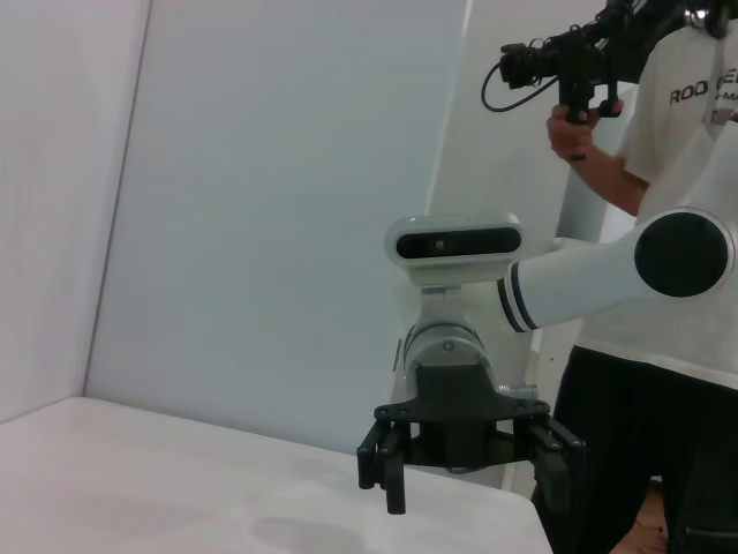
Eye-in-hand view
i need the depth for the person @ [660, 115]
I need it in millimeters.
The person @ [660, 115] sits about 1157 millimeters away.
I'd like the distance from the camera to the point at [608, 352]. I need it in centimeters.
106.7 centimeters.
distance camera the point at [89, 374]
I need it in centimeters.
It's 89.7 centimeters away.
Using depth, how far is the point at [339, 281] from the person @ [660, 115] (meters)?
Around 0.651 meters.
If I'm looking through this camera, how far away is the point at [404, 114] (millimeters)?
Around 837 millimeters.
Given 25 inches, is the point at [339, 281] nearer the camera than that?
Nope
